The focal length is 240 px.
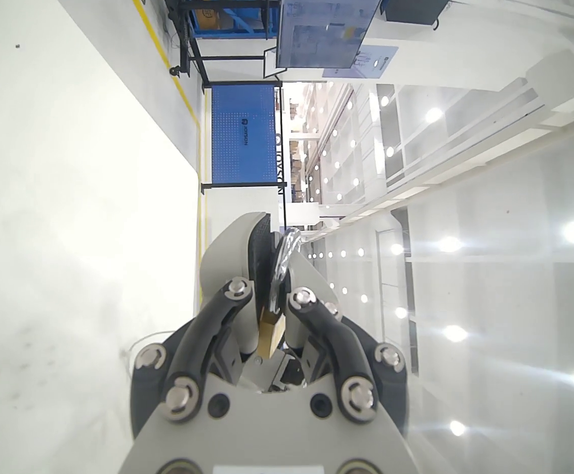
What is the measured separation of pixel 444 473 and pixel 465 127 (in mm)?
6929

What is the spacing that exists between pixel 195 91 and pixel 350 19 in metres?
1.954

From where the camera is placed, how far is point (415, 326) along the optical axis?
18.303 ft

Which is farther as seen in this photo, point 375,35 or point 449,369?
point 449,369

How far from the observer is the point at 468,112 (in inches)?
164.93

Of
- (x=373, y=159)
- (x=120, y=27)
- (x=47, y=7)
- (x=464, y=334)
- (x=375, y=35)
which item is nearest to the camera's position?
(x=47, y=7)

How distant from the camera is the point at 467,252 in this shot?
4.510 m

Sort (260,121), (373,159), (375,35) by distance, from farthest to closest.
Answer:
(373,159) > (260,121) > (375,35)

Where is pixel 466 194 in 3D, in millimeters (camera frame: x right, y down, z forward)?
(3361, -788, 4545)

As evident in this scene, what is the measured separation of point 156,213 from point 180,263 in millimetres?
179

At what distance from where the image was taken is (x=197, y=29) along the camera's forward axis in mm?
2515

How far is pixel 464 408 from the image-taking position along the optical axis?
4505 millimetres

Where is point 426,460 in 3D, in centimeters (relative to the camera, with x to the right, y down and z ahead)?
(314.0, 499.0, 509.8)

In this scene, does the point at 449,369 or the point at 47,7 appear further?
the point at 449,369

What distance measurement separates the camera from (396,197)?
5.536 m

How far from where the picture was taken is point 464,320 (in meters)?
4.541

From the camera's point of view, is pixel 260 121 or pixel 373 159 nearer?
pixel 260 121

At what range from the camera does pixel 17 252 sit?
7.24 inches

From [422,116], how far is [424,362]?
16.927ft

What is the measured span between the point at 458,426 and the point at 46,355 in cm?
675.8

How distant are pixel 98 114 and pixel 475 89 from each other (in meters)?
5.355

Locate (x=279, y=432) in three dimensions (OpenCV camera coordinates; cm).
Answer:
(-0.2, 5.1, 6.0)

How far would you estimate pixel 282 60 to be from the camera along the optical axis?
2.535 metres
